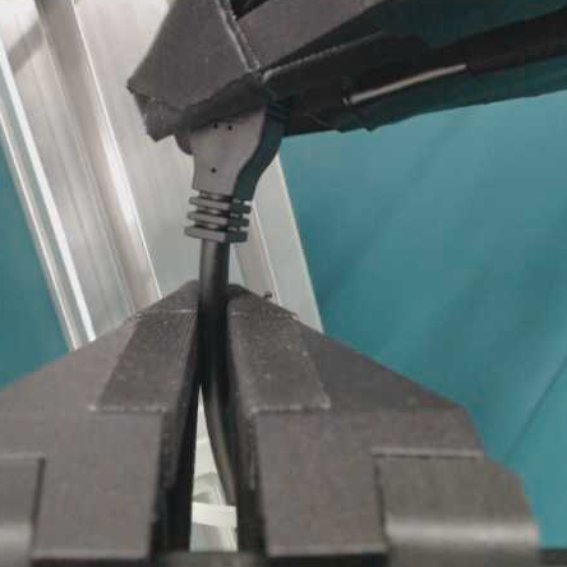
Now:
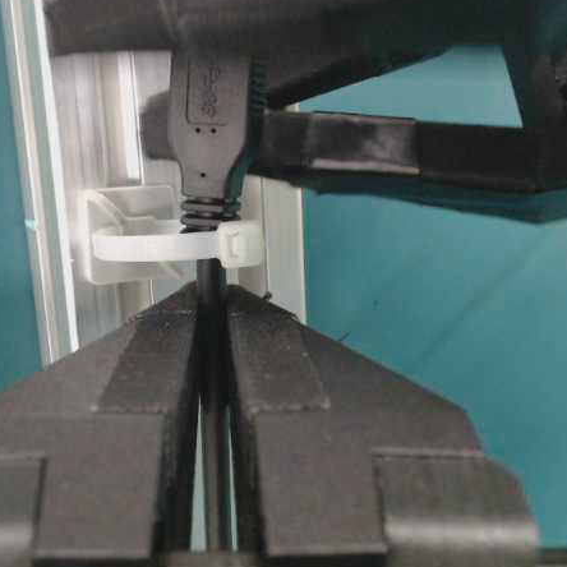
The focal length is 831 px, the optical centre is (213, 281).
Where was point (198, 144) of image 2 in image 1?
moved
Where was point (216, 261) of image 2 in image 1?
moved
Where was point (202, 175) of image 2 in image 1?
moved
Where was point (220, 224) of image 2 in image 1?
moved
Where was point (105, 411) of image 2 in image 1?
on the gripper
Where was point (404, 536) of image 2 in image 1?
on the gripper
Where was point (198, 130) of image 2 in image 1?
moved
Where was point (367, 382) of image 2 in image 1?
on the gripper
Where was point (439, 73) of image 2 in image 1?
out of view
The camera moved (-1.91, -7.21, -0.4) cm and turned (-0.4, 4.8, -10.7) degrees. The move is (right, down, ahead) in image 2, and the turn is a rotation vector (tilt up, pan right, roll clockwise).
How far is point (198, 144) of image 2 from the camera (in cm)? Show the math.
Match in image 1: it moved, so can't triangulate
Estimated depth ≈ 12.7 cm
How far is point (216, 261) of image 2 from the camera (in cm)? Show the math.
Match in image 1: it moved, so can't triangulate
Estimated depth ≈ 13.6 cm
